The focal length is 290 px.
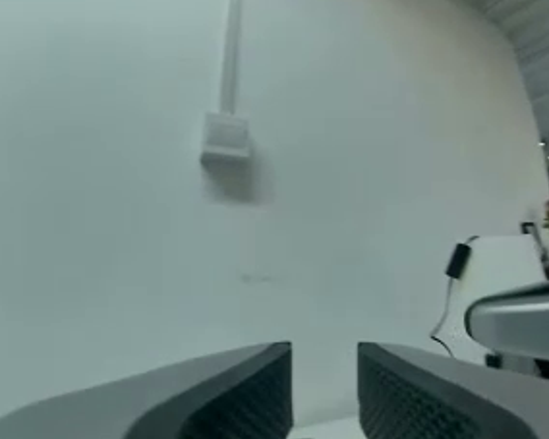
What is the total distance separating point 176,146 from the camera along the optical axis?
0.537m

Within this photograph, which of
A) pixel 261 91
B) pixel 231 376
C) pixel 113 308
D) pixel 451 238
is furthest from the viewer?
pixel 451 238

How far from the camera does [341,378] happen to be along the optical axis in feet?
1.960

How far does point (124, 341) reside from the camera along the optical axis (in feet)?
1.507

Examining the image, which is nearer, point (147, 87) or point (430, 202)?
point (147, 87)

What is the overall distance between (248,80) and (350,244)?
0.440 meters

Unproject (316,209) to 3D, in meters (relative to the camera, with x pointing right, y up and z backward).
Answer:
(0.090, 0.021, -0.631)

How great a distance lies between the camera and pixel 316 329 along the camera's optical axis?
59.4 centimetres

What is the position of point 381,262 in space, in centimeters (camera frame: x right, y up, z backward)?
(26.2, -10.8, -68.3)

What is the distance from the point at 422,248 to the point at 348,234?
0.262 meters

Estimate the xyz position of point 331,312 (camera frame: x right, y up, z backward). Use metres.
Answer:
(0.119, -0.204, -0.613)

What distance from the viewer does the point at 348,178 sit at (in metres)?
0.679

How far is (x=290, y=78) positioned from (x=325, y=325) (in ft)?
1.889

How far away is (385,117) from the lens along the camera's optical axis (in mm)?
763

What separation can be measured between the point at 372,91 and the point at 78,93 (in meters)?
0.714

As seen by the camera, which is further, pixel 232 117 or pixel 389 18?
pixel 389 18

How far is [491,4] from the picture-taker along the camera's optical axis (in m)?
1.265

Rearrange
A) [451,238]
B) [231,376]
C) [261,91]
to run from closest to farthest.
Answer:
1. [231,376]
2. [261,91]
3. [451,238]

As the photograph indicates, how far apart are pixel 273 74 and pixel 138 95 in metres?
0.300

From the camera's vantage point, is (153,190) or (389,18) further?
(389,18)

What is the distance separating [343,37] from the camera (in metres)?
0.747

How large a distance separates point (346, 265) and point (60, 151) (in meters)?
0.607

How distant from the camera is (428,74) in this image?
896 mm
